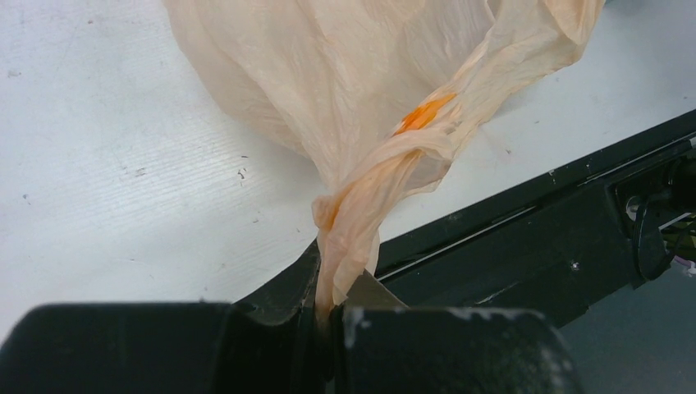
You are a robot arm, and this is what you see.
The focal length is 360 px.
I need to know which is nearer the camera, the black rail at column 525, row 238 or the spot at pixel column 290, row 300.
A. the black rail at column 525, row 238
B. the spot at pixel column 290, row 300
B
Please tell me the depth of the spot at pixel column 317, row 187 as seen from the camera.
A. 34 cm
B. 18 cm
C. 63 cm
A
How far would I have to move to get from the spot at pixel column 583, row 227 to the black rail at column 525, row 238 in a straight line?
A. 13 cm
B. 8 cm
B
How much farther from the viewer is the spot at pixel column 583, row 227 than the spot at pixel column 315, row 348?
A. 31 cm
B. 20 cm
A
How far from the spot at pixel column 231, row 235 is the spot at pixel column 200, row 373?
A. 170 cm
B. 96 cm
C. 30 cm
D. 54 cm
C
